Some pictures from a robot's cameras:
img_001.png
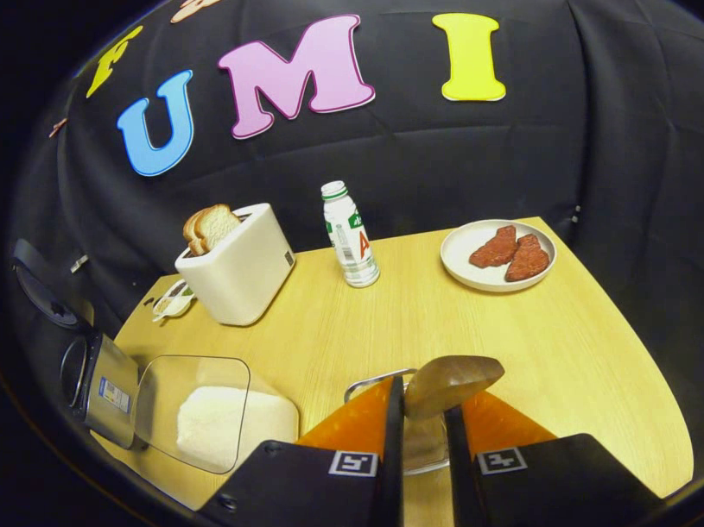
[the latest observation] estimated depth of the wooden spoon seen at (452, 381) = 8.4 cm
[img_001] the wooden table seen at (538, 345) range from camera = 28.5 cm
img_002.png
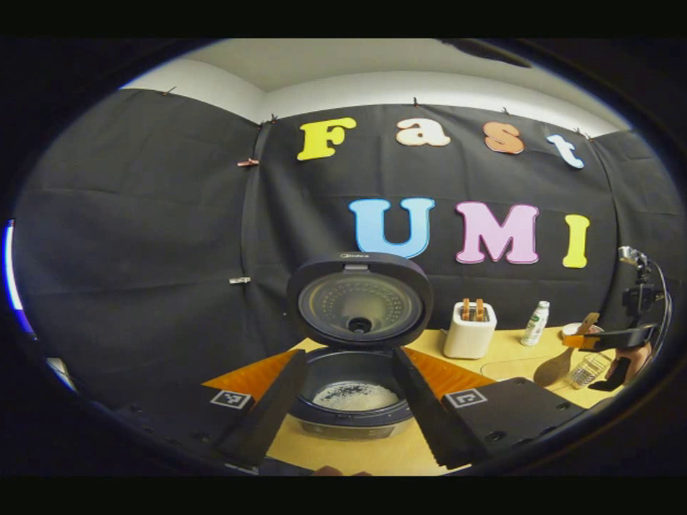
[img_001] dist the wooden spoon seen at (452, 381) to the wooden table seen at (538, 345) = 29.3 cm
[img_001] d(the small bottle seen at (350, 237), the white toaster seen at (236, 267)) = 20.6 cm
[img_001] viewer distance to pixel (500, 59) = 44.6 cm
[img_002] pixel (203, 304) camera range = 86.8 cm
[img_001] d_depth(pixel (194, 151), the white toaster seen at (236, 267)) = 16.8 cm
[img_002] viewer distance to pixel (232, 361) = 98.0 cm
